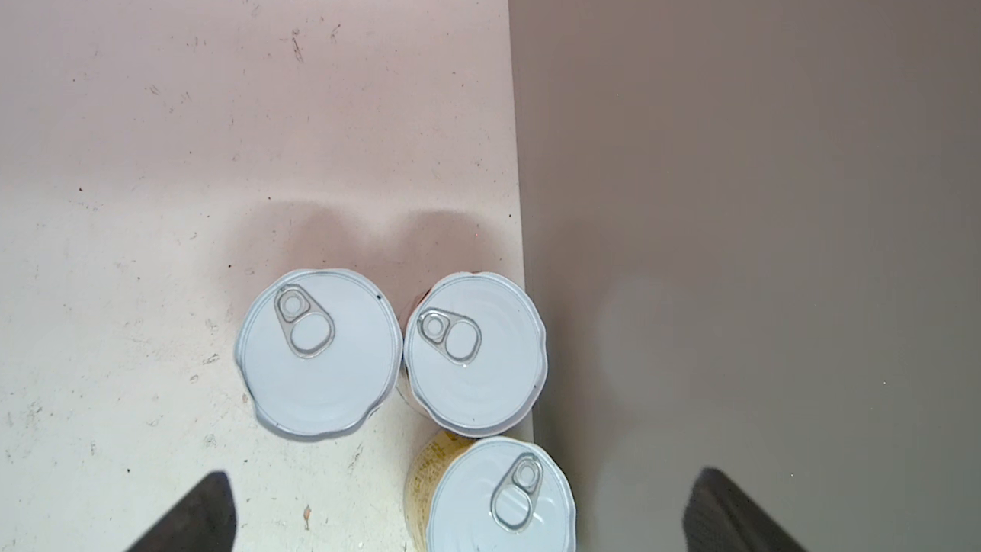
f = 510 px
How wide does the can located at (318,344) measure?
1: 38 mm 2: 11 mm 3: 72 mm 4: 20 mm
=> 3
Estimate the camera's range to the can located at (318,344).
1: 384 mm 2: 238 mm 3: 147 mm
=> 2
